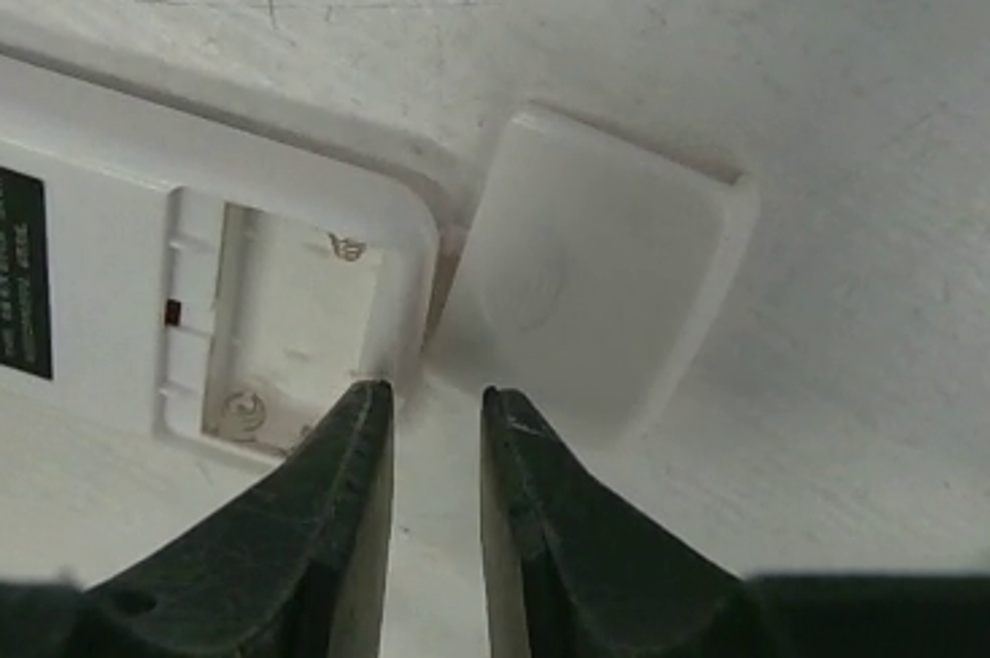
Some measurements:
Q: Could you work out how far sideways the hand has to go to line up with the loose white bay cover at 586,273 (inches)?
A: right by 0.8 in
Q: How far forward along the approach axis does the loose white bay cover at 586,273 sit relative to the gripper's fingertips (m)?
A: roughly 0.012 m
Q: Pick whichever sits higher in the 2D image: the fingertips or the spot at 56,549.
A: the fingertips
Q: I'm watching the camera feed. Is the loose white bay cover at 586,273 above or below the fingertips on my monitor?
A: above
